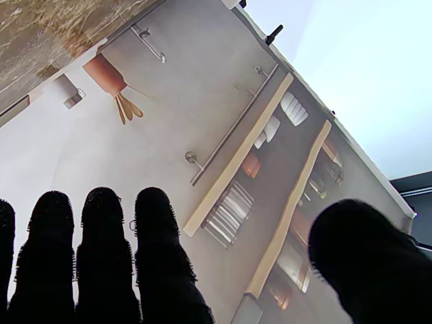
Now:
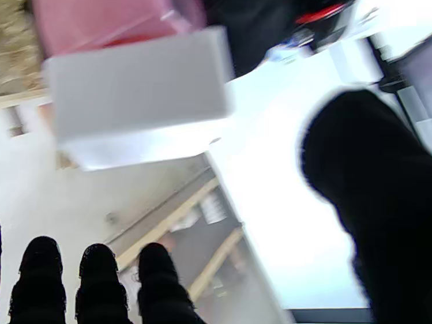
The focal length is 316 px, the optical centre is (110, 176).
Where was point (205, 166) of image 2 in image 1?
[274, 64]
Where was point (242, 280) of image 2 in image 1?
[342, 174]
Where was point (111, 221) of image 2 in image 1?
[191, 159]
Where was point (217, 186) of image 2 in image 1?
[293, 82]
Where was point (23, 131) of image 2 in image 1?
[80, 97]
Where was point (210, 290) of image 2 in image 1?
[308, 195]
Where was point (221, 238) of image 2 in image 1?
[312, 138]
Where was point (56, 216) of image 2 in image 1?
[136, 172]
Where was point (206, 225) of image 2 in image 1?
[292, 129]
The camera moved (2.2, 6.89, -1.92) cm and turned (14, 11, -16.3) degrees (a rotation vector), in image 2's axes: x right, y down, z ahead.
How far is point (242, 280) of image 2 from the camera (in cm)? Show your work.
In image 1: (342, 174)
Lens distortion: small
Corrected for the turn = (342, 174) rotated by (-14, -11, 16.3) degrees = (250, 302)
Parallax in y = 302 - 280 = 22 px
Pixels from centre = 302 - 176 = 126 px
Depth = (focal length × move down - pixels from centre × move ahead) / parallax = (316 × 6.89 - 126 × (-1.92)) / 22 = (2177.24 - (-241.92)) / 22 = 2419.16 / 22 = 110.0 cm
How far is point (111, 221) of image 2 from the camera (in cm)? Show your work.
In image 1: (191, 159)
Lens distortion: small
Corrected for the turn = (191, 159) rotated by (-14, -11, 16.3) degrees = (121, 250)
Parallax in y = 250 - 221 = 29 px
Pixels from centre = 250 - 176 = 74 px
Depth = (focal length × move down - pixels from centre × move ahead) / parallax = (316 × 6.89 - 74 × (-1.92)) / 29 = (2177.24 - (-142.08)) / 29 = 2319.32 / 29 = 80.0 cm
